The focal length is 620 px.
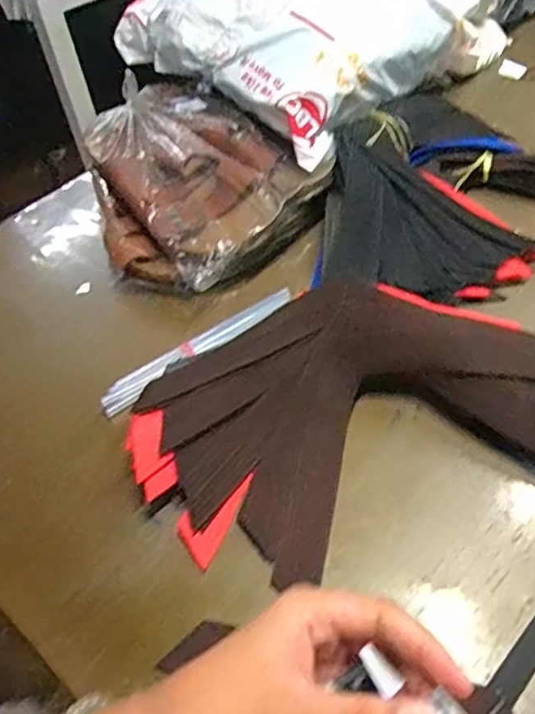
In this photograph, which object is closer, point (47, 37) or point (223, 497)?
point (223, 497)

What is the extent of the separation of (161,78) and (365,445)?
0.503 metres

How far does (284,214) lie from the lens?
58.2 cm

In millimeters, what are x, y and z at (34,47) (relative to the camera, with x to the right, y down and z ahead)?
(-531, -706, 1374)

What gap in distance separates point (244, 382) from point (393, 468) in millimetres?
130

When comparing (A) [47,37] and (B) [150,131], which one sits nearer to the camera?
(B) [150,131]

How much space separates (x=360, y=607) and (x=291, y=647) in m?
0.033

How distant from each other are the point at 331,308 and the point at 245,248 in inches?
4.89

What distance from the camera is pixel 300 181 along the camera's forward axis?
23.47 inches

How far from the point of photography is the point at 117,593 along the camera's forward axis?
42.8cm

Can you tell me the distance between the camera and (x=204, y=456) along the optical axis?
18.21 inches

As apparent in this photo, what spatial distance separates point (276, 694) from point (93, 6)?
1486mm

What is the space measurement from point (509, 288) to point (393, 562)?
0.923ft

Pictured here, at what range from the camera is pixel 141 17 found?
2.303 feet

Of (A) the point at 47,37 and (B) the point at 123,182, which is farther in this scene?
(A) the point at 47,37

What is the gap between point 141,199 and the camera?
0.603 m

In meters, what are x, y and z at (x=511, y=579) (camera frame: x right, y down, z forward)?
(0.159, 0.143, 0.406)

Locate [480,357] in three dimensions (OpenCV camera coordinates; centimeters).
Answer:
(16.2, 0.0, 46.2)

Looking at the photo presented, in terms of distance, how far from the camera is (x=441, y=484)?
45.7 cm

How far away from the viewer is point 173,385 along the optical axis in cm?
48.9

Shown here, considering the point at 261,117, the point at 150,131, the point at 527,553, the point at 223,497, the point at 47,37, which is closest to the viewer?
the point at 527,553

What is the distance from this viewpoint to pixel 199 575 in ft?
1.407

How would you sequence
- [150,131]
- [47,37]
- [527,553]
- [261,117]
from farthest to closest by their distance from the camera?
[47,37]
[150,131]
[261,117]
[527,553]
